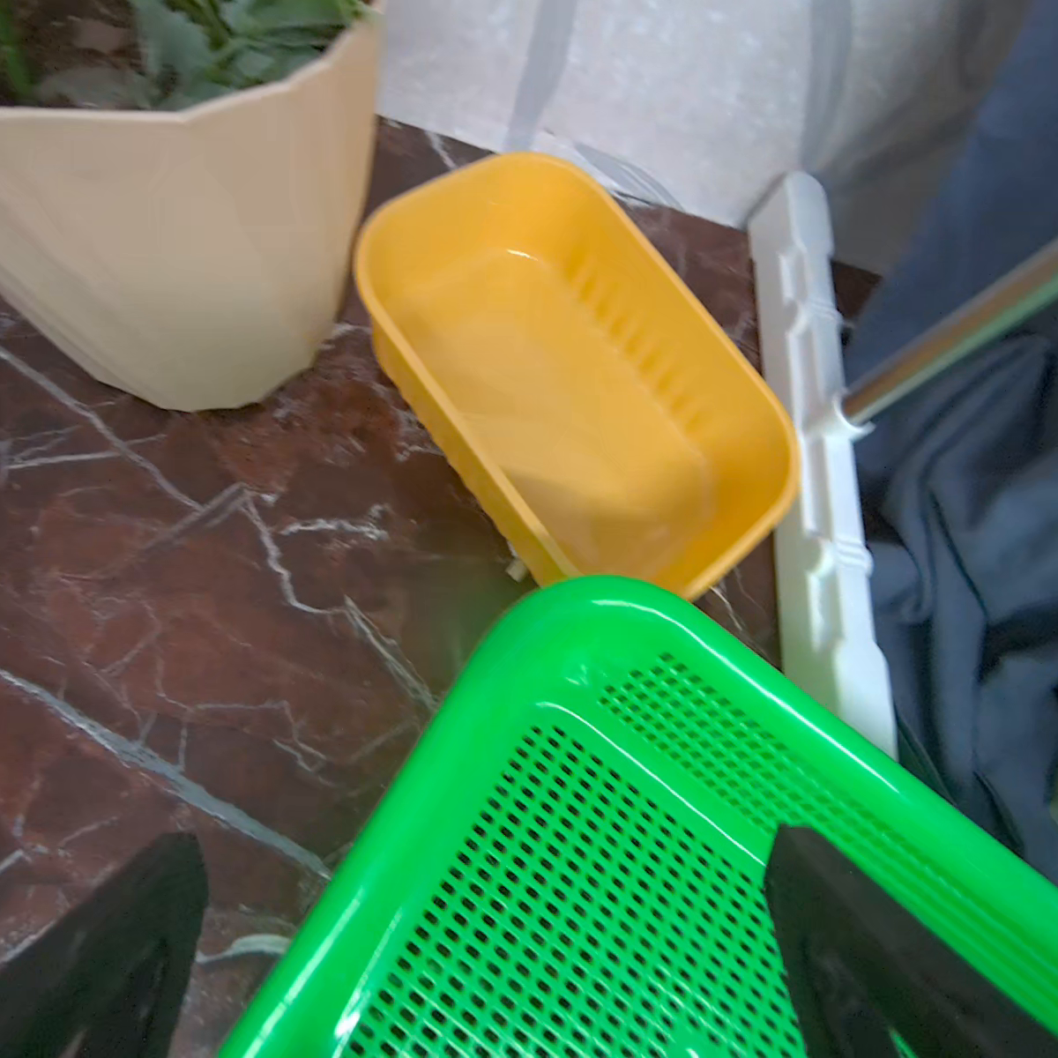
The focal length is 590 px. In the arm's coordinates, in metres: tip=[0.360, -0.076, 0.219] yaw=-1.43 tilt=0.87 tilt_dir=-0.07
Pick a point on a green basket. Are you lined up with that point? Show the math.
Green basket: pixel (542, 912)
Going straight down, the gripper lands at: (406, 818)
Error right in the picture ≈ 0.076 m
Error up in the picture ≈ -0.044 m
Picture right, in the arm's axes = (cos(yaw), sin(yaw)) = (cos(-1.43), sin(-1.43)) = (0.140, -0.990)
Picture up, in the arm's axes = (-sin(yaw), cos(yaw)) = (0.990, 0.140)
Move = error right * picture right + error up * picture up = 0.076 * (0.140, -0.990) + (-0.044) * (0.990, 0.140) = (-0.033, -0.081) m
New position = tip + move = (0.360, -0.076) + (-0.033, -0.081) = (0.327, -0.157) m
Distance to move = sqrt((-0.033)^2 + (-0.081)^2) = 0.087 m
Lined up (within 0.02 m)? 0.087 >= 0.02, so no
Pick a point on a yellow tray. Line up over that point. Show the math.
Yellow tray: pixel (607, 424)
Going straight down, the gripper lands at: (406, 818)
Error right in the picture ≈ 0.127 m
Error up in the picture ≈ 0.202 m
Picture right, in the arm's axes = (cos(yaw), sin(yaw)) = (cos(-1.43), sin(-1.43)) = (0.140, -0.990)
Picture up, in the arm's axes = (-sin(yaw), cos(yaw)) = (0.990, 0.140)
Move = error right * picture right + error up * picture up = 0.127 * (0.140, -0.990) + 0.202 * (0.990, 0.140) = (0.218, -0.097) m
New position = tip + move = (0.360, -0.076) + (0.218, -0.097) = (0.578, -0.173) m
Distance to move = sqrt(0.218^2 + (-0.097)^2) = 0.239 m
Already lined up (within 0.02 m)? 0.239 >= 0.02, so no
